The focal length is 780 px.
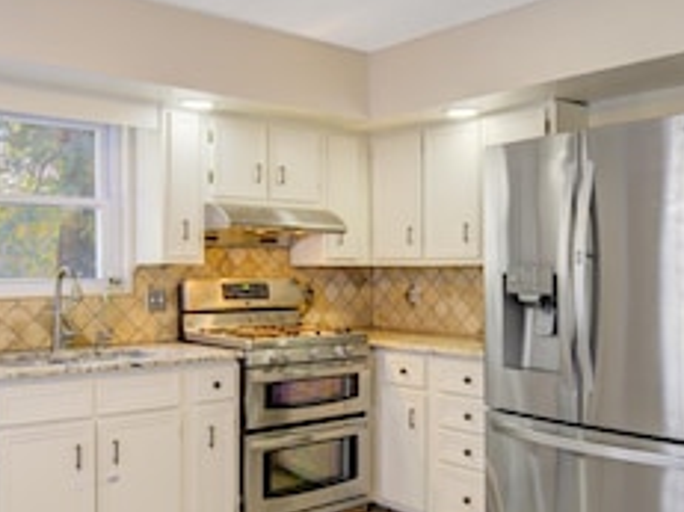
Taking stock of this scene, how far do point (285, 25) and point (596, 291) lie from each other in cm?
198

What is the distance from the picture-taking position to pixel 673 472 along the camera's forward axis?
9.36 feet

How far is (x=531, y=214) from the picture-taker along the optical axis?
3294 mm

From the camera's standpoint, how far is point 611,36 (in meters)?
3.31

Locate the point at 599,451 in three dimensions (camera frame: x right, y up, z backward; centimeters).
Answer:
(98, -75, -304)

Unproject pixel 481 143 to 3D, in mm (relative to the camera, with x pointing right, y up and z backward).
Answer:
(732, 602, -4252)

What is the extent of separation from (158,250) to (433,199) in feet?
5.14

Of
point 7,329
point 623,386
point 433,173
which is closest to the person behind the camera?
point 623,386

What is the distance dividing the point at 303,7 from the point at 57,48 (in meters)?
1.13

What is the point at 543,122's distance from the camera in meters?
4.00

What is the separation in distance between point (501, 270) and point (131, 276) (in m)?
1.91

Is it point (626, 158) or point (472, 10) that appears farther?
point (472, 10)

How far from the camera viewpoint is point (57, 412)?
317 centimetres

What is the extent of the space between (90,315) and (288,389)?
1080 millimetres

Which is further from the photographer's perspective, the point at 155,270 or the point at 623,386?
the point at 155,270

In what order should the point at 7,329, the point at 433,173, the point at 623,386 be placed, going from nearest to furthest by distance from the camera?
the point at 623,386, the point at 7,329, the point at 433,173

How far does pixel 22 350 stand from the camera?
11.8 feet

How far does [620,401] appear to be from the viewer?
2994 mm

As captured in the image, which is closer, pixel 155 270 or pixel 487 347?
pixel 487 347

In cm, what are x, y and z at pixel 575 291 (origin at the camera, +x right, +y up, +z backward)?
(90, -14, -311)

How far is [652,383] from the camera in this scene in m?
2.91

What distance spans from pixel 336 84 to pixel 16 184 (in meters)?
1.75

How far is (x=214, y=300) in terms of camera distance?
4346mm
